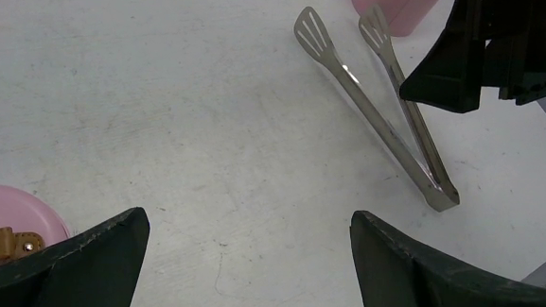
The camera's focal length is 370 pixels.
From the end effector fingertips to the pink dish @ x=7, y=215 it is 189mm.
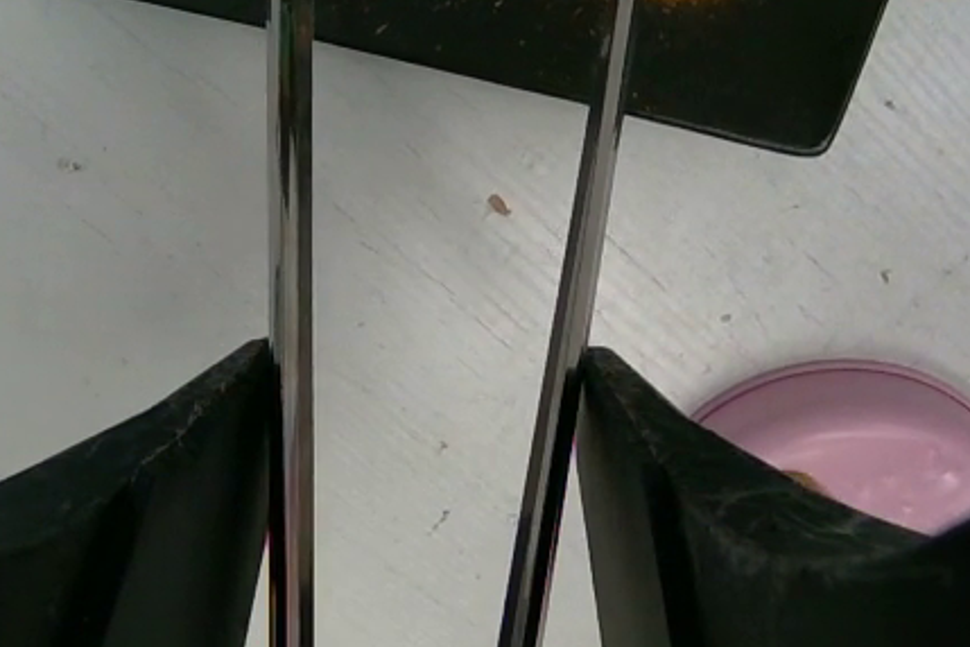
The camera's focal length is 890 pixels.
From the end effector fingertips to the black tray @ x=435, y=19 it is 89mm.
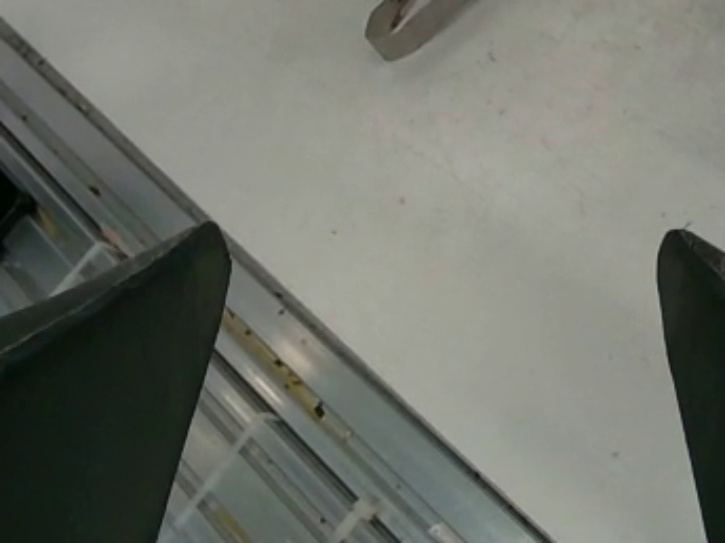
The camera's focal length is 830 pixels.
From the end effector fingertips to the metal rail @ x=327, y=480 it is 256mm.
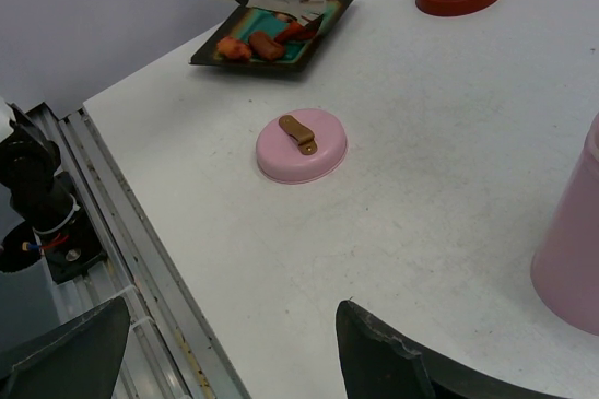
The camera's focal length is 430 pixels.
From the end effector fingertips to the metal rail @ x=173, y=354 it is 287mm.
